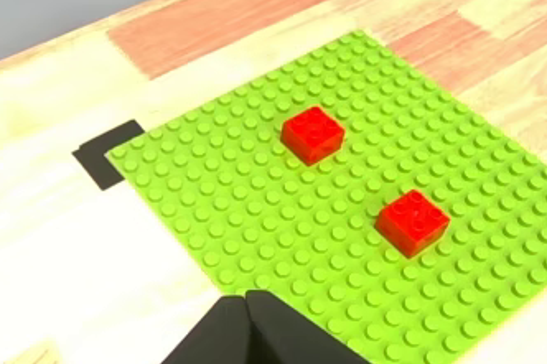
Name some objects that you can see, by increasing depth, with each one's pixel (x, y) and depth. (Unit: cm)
red lego brick: [412, 223]; 40.6 cm
red lego brick: [310, 135]; 45.7 cm

